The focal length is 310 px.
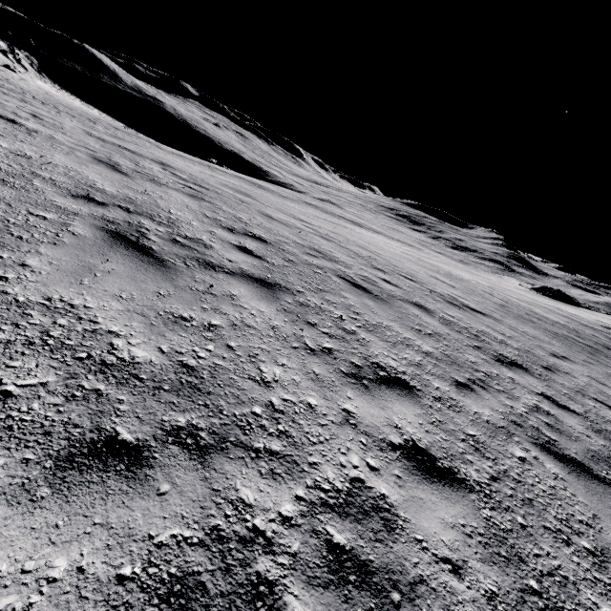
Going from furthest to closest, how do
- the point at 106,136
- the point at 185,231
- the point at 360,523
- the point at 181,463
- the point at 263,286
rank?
the point at 106,136, the point at 185,231, the point at 263,286, the point at 360,523, the point at 181,463

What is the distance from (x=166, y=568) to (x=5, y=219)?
3570mm

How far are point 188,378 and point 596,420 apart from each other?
6.61 metres

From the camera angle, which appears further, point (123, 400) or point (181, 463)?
point (123, 400)

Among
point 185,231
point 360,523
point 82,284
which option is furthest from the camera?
point 185,231

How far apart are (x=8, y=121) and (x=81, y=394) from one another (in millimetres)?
7853

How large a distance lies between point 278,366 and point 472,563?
1.93 m

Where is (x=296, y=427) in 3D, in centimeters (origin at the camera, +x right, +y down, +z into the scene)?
(-7, 92, 230)

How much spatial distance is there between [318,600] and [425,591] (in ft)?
2.17

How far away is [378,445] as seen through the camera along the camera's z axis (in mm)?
2502

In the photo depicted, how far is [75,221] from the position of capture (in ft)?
11.9

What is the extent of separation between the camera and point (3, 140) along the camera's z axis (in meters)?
4.92

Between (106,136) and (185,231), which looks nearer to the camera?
(185,231)

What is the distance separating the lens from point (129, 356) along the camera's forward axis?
222cm

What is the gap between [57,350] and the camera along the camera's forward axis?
2.01 m

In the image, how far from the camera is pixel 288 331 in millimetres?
3516

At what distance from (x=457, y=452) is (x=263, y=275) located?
3313 mm

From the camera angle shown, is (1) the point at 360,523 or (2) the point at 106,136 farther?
(2) the point at 106,136

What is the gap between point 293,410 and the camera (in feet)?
8.00

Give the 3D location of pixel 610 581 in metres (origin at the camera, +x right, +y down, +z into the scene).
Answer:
(2.25, 2.04, 2.25)

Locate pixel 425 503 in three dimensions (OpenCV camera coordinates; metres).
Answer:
(0.86, 1.42, 2.18)

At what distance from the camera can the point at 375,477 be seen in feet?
7.21

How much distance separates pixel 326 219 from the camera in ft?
136
